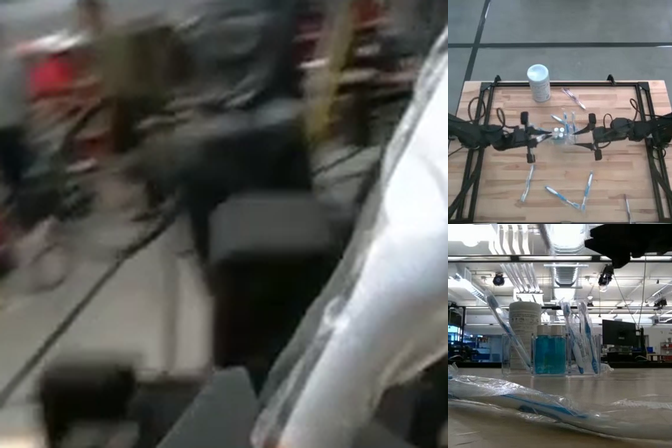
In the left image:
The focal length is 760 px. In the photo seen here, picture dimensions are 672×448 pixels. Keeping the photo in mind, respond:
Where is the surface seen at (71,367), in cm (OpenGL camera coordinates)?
(-5.9, -5.6, -28.8)

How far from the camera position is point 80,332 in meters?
3.656

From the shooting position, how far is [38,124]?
483.6 centimetres

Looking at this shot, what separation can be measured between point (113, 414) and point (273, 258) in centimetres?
8.5

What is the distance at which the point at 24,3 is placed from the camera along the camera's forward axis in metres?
4.695

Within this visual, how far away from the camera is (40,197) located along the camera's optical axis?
4904 mm

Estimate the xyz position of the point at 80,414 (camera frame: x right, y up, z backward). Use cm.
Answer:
(-5.5, -7.2, -28.2)

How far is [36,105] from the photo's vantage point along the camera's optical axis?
4.808 metres

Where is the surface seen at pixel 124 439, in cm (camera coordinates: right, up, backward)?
(-3.8, -8.1, -27.9)

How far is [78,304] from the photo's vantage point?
4187 mm

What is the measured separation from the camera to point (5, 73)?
4771 mm

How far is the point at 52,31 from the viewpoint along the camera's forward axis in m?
4.736

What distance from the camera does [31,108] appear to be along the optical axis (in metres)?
4.811
